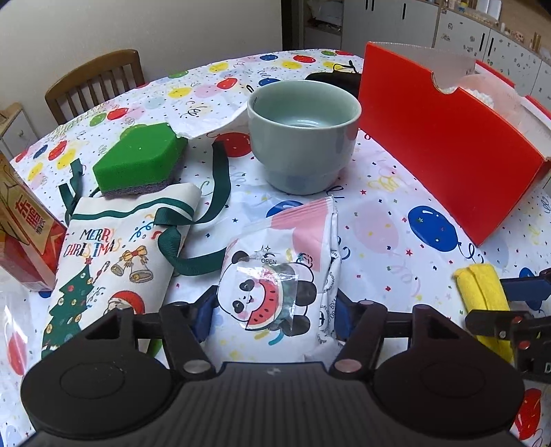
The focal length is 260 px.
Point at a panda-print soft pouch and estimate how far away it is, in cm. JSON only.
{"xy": [274, 312], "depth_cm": 11.6}
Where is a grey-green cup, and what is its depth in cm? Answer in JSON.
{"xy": [299, 113], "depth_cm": 21.5}
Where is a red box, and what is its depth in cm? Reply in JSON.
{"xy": [467, 155], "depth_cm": 15.6}
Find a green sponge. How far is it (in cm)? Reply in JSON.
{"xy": [140, 165], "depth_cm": 17.4}
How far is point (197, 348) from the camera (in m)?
0.066
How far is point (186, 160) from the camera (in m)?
0.247
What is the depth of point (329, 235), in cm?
13.1
